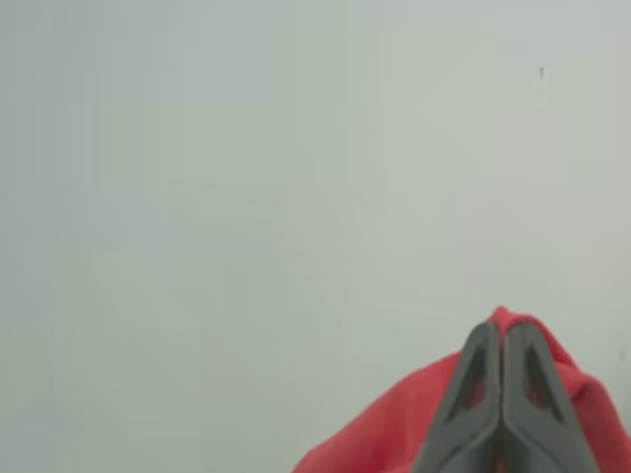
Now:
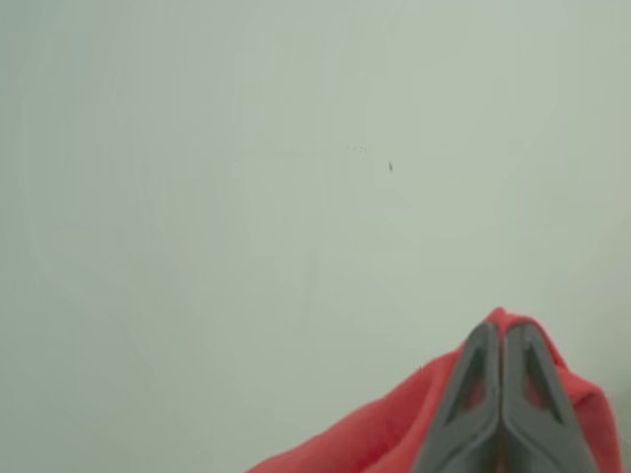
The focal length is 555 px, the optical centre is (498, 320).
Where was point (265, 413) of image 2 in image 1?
[394, 331]
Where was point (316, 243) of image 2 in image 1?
[457, 154]
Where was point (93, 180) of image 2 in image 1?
[244, 71]
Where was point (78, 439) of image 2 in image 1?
[217, 340]
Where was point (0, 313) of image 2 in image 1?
[150, 206]
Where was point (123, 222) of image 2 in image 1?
[270, 117]
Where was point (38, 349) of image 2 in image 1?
[184, 245]
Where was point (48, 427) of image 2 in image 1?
[190, 326]
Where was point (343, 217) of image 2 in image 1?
[488, 126]
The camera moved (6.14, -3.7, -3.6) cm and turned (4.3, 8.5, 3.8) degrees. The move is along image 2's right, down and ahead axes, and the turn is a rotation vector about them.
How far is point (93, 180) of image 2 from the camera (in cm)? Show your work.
Same point in image 1: (244, 71)
Lens distortion: too large to triangulate
Depth ≈ 46.8 cm
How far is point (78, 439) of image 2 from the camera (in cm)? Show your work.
Same point in image 1: (217, 340)
Lens distortion: too large to triangulate
Depth ≈ 52.1 cm
